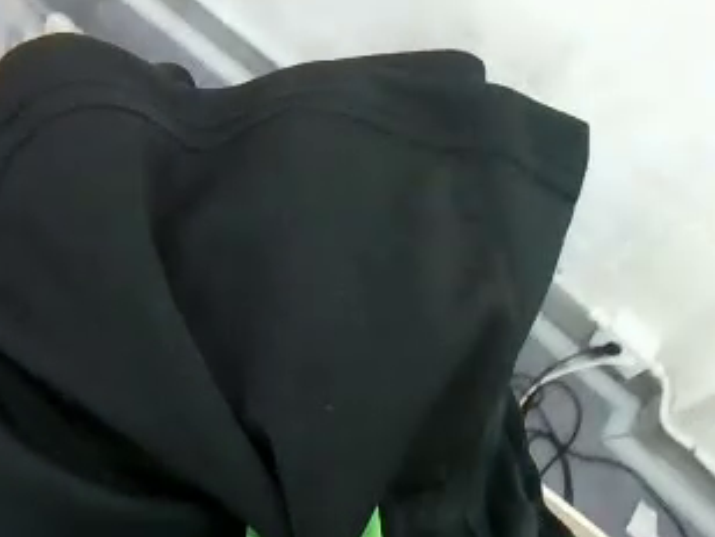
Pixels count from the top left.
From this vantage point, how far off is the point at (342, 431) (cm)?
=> 12.0 centimeters
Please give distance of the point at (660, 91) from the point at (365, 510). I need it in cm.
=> 139.0 centimeters
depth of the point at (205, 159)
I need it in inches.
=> 5.3 inches
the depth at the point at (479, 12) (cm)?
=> 146.4 centimeters
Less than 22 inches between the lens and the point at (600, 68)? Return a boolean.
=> false
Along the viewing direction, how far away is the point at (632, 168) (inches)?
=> 58.4 inches
